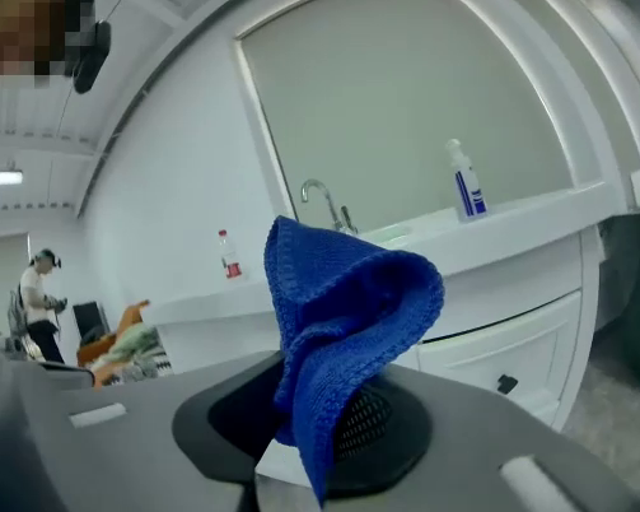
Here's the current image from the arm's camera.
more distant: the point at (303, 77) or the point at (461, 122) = point at (303, 77)
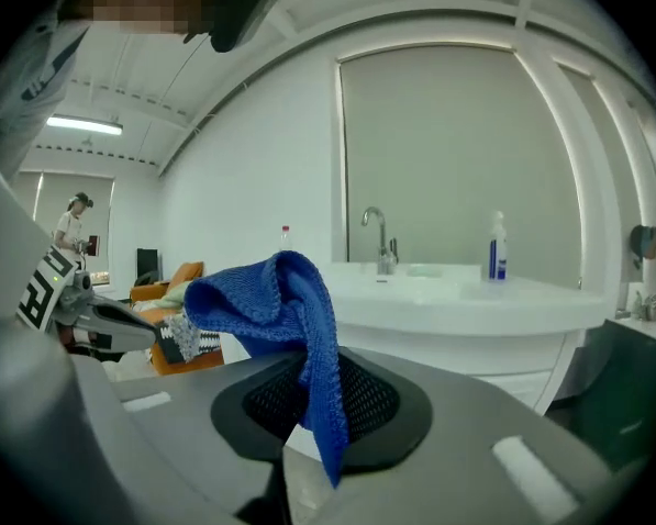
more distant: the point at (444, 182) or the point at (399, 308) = point at (444, 182)
